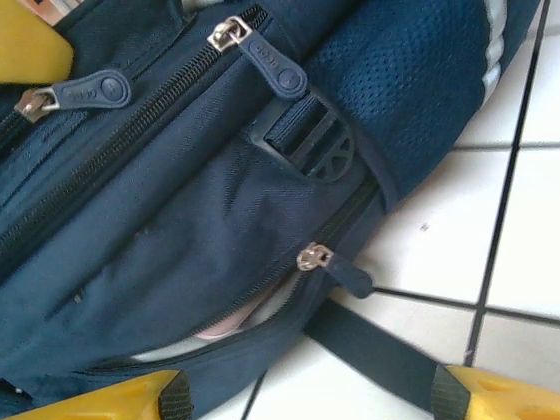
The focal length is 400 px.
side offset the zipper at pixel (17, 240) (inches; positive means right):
-4.3
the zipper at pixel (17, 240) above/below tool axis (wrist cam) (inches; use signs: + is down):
-0.3
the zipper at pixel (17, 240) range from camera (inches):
5.8
